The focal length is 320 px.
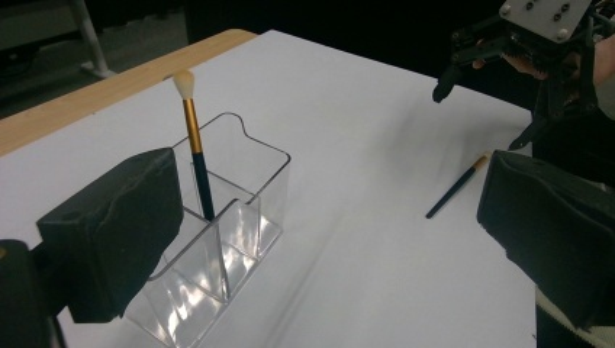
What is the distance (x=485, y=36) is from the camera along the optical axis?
1.024 ft

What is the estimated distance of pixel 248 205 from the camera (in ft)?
0.629

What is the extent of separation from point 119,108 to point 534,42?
0.458m

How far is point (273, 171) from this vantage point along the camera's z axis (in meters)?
0.242

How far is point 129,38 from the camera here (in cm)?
215.2

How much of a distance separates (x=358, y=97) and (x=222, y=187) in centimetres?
32.2

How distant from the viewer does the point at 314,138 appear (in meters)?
0.393

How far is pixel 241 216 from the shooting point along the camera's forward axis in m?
0.188

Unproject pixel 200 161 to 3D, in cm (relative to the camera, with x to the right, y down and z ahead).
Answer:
(-7.0, -0.8, 20.9)

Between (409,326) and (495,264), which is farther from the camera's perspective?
(495,264)

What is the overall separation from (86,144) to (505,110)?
1.912ft

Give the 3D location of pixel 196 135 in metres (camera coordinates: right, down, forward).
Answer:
(-0.072, -0.025, 0.207)

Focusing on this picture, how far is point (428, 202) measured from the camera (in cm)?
33.0

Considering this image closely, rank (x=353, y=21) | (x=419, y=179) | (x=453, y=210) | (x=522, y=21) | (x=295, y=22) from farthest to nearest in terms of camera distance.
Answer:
1. (x=295, y=22)
2. (x=353, y=21)
3. (x=419, y=179)
4. (x=453, y=210)
5. (x=522, y=21)

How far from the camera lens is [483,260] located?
0.926 feet

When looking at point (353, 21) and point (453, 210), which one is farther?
point (353, 21)

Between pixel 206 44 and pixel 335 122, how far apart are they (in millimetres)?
359

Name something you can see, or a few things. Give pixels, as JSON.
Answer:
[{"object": "clear plastic organizer", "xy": [242, 210]}]
